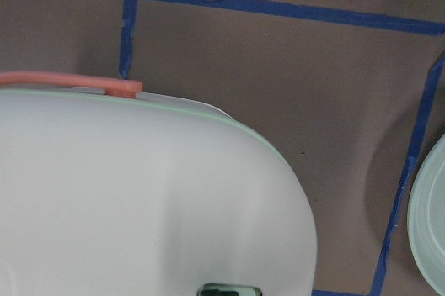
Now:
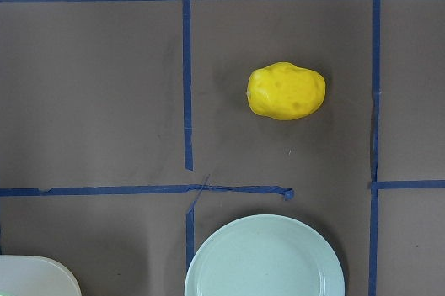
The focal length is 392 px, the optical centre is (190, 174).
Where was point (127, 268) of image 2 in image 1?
[318, 145]
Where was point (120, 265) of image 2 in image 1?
[308, 138]
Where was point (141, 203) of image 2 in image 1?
[363, 42]
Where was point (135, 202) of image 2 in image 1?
[354, 39]
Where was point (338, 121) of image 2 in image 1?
out of view
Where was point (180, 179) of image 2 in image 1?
[436, 12]
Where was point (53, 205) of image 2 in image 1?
[223, 26]
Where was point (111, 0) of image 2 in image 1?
out of view
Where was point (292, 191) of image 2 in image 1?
out of view
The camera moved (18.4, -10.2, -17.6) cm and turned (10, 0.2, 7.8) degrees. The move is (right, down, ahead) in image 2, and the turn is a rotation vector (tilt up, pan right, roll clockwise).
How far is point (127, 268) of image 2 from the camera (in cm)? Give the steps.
In image 1: (318, 145)
Lens distortion: small
Corrected for the turn = (318, 145) rotated by (-10, -0.2, -7.8) degrees = (316, 196)
Disparity in x = 316 - 127 = 189 px
Pixels from centre = 316 - 190 = 126 px
Depth = (focal length * move right - pixels from centre * move ahead) / disparity = (392 * 18.4 - 126 * (-17.6)) / 189 = (7212.8 - (-2217.6)) / 189 = 9430.4 / 189 = 49.9 cm
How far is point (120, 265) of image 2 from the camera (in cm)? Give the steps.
In image 1: (308, 138)
Lens distortion: small
Corrected for the turn = (308, 138) rotated by (-10, -0.2, -7.8) degrees = (305, 191)
Disparity in x = 305 - 120 = 185 px
Pixels from centre = 305 - 190 = 115 px
Depth = (focal length * move right - pixels from centre * move ahead) / disparity = (392 * 18.4 - 115 * (-17.6)) / 185 = (7212.8 - (-2024)) / 185 = 9236.8 / 185 = 49.9 cm
